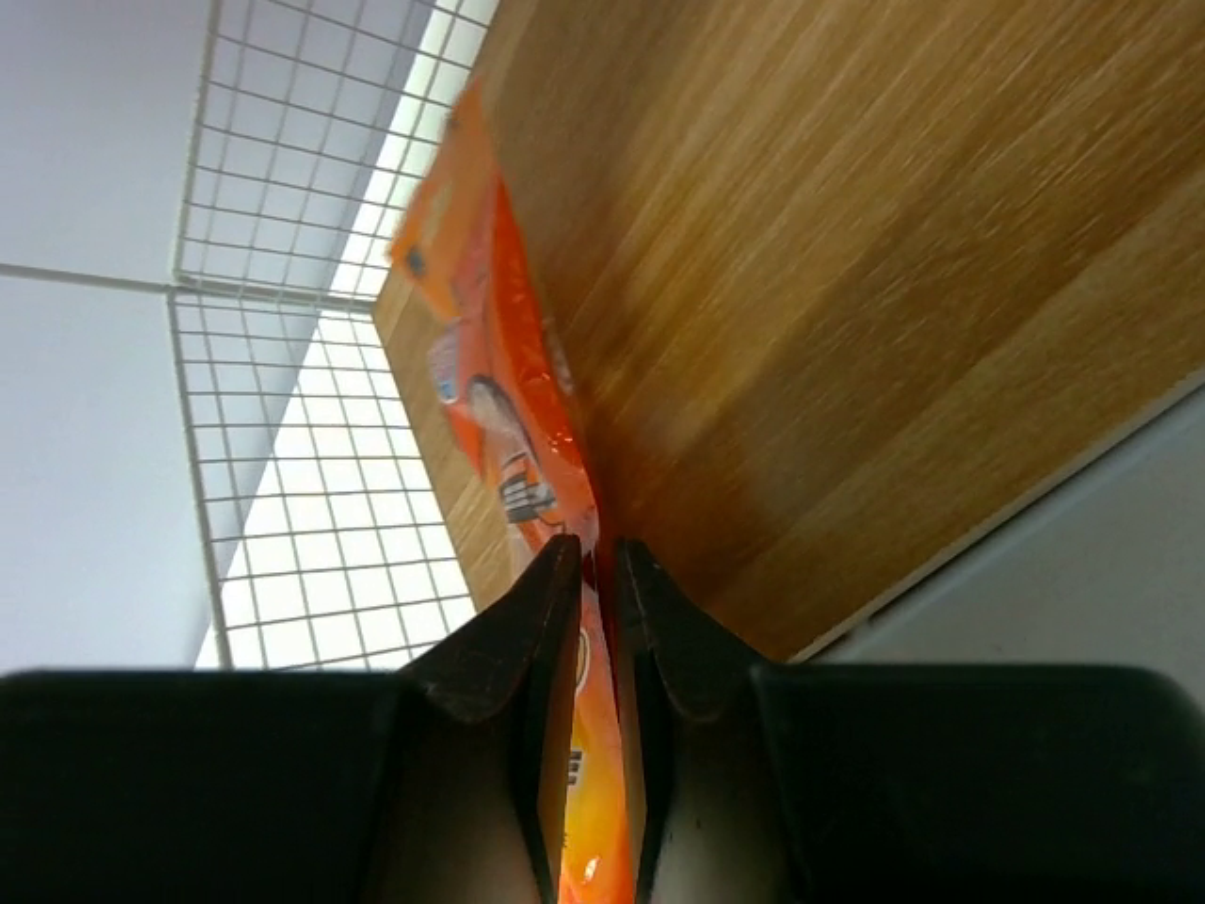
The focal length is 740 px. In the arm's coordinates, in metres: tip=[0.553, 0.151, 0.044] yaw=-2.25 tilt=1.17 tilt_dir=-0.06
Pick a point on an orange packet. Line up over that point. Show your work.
Orange packet: pixel (499, 385)
Going straight down, the gripper lands at: (601, 541)
Error right in the picture: about -0.026 m
Error up in the picture: about 0.033 m
Picture right, in the arm's axes = (cos(yaw), sin(yaw)) = (cos(-2.25), sin(-2.25)) = (-0.628, -0.778)
Picture up, in the arm's axes = (-sin(yaw), cos(yaw)) = (0.778, -0.628)
Move = error right * picture right + error up * picture up = -0.026 * (-0.628, -0.778) + 0.033 * (0.778, -0.628) = (0.042, 0.000) m
New position = tip + move = (0.553, 0.151) + (0.042, 0.000) = (0.595, 0.151) m
Distance to move = sqrt(0.042^2 + 0.000^2) = 0.042 m
Lined up before the move (within 0.02 m)? 0.042 >= 0.02, so no
